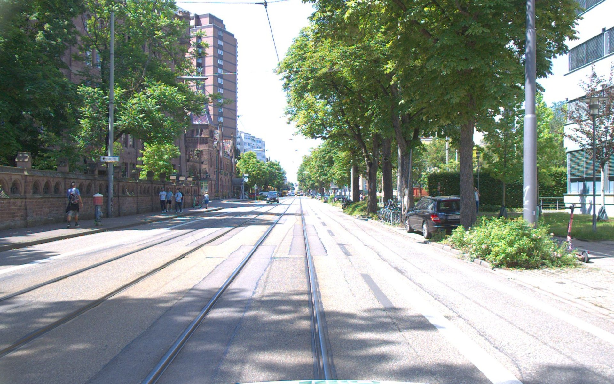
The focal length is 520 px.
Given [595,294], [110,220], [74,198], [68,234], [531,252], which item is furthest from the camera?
[110,220]

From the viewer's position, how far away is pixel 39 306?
691 centimetres

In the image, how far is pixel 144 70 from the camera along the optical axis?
35803 millimetres

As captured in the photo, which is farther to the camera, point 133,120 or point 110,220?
point 133,120

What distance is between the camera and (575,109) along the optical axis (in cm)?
2494

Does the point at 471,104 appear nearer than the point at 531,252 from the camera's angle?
No

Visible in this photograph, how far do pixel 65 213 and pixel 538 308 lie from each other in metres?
22.1

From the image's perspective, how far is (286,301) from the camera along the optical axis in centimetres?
721

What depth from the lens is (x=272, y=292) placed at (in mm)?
7834

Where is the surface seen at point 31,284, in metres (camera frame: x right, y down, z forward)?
(-4.72, 1.53, 8.69)

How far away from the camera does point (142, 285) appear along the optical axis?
27.8 feet

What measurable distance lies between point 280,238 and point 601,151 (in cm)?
1631

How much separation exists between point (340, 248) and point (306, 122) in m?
25.5

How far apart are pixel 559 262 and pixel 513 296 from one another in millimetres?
4041

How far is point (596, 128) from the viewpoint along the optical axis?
24461 mm

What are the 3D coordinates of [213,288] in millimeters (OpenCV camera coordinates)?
(-1554, 1509, 8177)

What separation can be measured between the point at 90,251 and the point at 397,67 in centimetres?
1066

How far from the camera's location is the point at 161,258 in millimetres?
12118

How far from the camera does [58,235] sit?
18550mm

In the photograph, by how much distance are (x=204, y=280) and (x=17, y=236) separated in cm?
1205

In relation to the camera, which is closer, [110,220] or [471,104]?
[471,104]

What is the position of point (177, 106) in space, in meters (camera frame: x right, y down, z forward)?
(-8.90, -5.18, 34.01)

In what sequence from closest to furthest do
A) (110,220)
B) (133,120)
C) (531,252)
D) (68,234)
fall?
(531,252) < (68,234) < (110,220) < (133,120)
